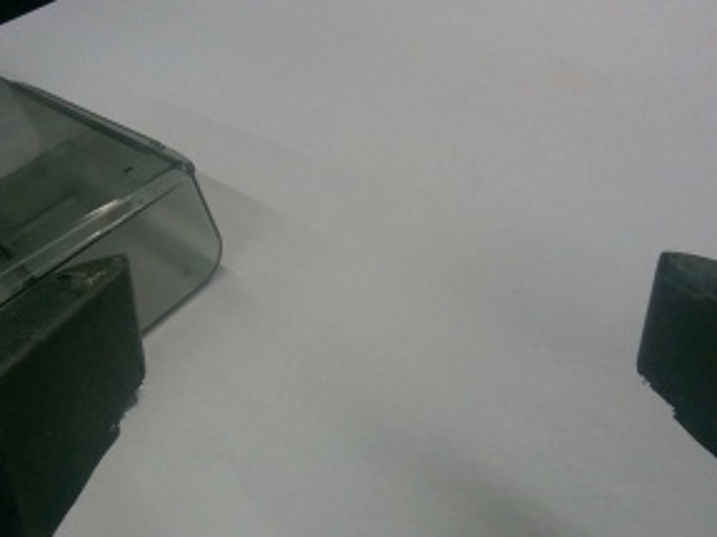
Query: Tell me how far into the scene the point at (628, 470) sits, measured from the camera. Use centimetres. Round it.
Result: 14 centimetres.
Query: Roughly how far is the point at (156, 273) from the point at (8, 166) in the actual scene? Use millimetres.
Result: 178 millimetres.
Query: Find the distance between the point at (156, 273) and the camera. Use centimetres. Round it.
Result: 20 centimetres.
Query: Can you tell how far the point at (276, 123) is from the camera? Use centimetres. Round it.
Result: 30 centimetres.
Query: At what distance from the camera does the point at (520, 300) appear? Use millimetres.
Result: 185 millimetres.
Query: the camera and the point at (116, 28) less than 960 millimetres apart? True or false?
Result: True.
